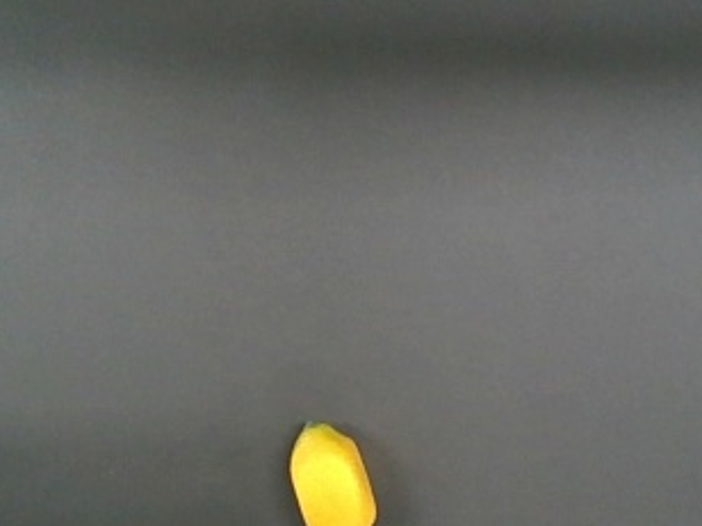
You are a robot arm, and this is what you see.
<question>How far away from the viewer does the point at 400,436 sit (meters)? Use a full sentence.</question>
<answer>Seen from the camera, the point at 400,436 lies at a depth of 0.610 meters.</answer>
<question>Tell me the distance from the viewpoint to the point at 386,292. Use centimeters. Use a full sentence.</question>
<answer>Looking through the camera, the point at 386,292 is about 60.1 centimeters away.</answer>
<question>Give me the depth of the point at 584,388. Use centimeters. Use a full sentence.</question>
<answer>Looking through the camera, the point at 584,388 is about 59.8 centimeters away.</answer>
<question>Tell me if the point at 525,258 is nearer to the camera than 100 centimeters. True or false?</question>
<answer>True</answer>
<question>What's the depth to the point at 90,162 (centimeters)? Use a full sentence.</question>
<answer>The camera sees the point at 90,162 at a depth of 60.6 centimeters.</answer>
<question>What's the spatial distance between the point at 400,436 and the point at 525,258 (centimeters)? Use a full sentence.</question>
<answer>In the real scene, the point at 400,436 and the point at 525,258 are separated by 14.6 centimeters, point to point.</answer>
